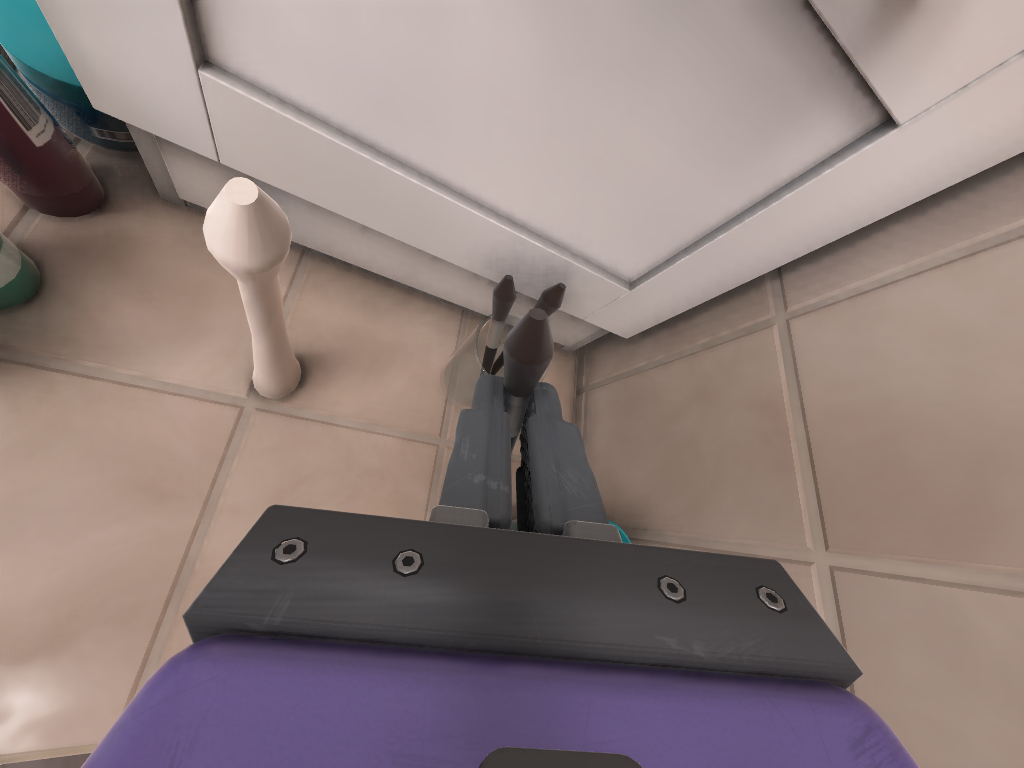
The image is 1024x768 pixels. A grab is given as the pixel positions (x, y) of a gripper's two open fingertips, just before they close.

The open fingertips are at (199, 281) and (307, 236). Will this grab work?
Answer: Yes

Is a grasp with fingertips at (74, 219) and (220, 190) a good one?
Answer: No

